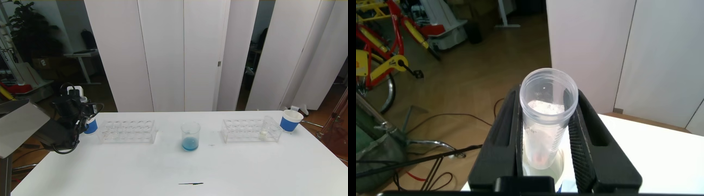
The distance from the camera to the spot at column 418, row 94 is 1935 mm.
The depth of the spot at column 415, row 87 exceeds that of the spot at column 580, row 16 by 1278 mm.
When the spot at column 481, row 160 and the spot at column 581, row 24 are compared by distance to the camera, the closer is the spot at column 481, row 160.
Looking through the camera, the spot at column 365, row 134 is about 1085 mm away.
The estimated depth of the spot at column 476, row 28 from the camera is 2883 mm.
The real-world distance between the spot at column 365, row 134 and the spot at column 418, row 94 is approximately 909 mm.
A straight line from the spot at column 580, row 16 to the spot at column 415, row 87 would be 2033 mm long.
